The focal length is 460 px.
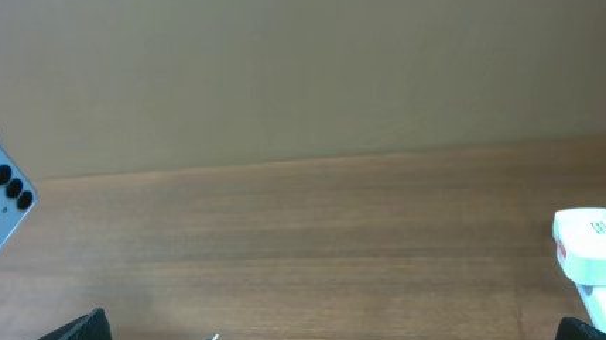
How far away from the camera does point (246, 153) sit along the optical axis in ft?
2.185

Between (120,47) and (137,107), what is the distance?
0.281ft

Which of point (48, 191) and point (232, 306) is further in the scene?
point (48, 191)

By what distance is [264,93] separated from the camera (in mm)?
621

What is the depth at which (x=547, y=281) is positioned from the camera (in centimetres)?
34.7

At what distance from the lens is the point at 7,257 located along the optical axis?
542 mm

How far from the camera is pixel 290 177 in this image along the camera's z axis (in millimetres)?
603

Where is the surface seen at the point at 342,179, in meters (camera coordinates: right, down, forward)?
(0.051, 0.012, 0.573)

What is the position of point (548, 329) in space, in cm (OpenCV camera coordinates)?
(17.1, 11.1, 30.6)

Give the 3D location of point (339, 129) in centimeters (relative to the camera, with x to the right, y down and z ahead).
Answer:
(5.1, -5.6, 62.2)

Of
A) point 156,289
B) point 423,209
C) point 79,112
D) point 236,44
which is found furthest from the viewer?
point 79,112

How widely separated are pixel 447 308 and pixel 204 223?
295 millimetres

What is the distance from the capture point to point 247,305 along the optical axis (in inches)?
15.32

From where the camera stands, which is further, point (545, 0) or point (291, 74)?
point (291, 74)

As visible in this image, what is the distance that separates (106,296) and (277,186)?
0.232 metres

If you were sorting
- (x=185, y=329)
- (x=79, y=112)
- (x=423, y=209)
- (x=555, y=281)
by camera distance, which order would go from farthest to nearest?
1. (x=79, y=112)
2. (x=423, y=209)
3. (x=185, y=329)
4. (x=555, y=281)

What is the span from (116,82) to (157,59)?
0.075m

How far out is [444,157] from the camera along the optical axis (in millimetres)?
582

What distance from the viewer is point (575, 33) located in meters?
0.513

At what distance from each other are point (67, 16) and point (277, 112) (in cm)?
30.6

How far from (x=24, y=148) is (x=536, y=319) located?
29.37 inches

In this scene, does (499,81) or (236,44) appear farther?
(236,44)

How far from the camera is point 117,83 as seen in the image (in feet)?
2.152
